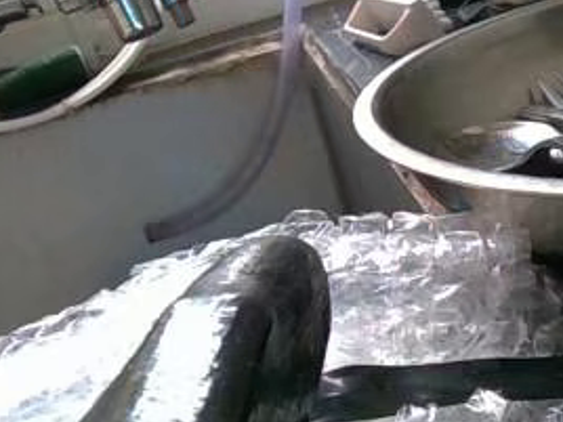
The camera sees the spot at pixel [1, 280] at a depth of 23.4 inches.
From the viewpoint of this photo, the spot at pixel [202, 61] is 22.1 inches away.
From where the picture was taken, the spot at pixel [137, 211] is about 23.0 inches away.
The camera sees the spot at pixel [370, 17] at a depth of 17.5 inches.
